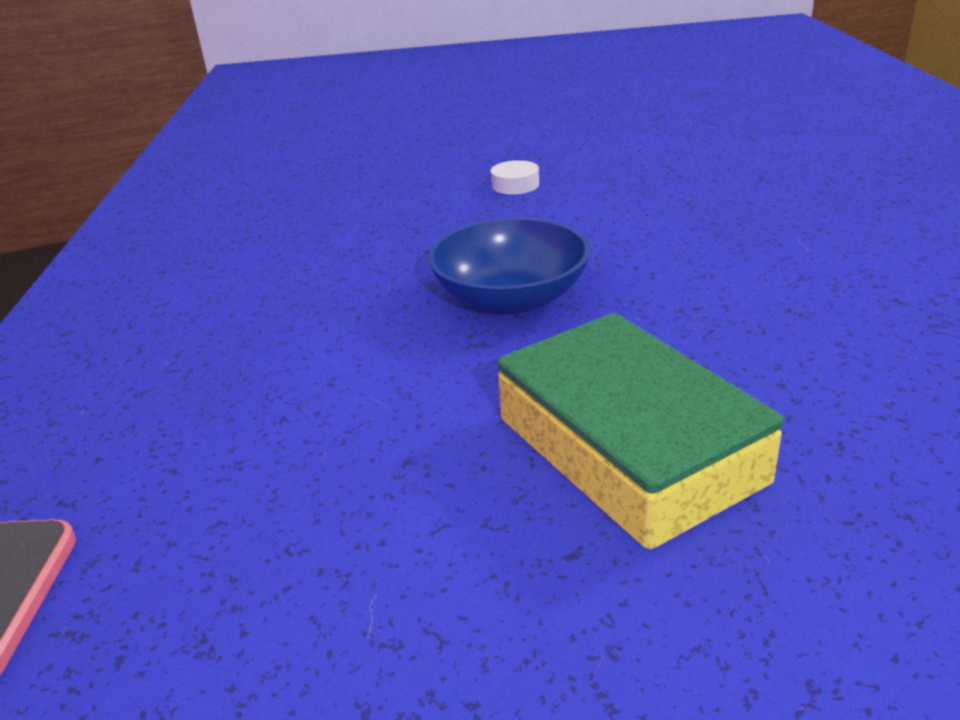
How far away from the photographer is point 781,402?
0.38m

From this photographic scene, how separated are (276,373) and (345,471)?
93 millimetres

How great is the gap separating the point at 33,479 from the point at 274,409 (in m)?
0.11

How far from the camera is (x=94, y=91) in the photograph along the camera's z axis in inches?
101.45

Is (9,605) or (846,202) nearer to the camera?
(9,605)

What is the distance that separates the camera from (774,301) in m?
0.45

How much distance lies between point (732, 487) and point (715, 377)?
0.154 ft

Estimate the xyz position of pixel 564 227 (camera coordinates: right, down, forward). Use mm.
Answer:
(49, -77, 487)

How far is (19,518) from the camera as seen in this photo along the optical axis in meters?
0.35

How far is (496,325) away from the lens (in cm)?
45.3

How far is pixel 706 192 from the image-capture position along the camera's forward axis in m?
0.59

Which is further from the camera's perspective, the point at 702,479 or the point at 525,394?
the point at 525,394

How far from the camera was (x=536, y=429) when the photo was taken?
352 millimetres

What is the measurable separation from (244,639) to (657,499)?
0.494 feet

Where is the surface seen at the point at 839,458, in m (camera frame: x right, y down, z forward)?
(0.147, 0.040, 0.344)

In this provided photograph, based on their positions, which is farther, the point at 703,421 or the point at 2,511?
the point at 2,511

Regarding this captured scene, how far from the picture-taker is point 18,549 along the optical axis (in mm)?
321
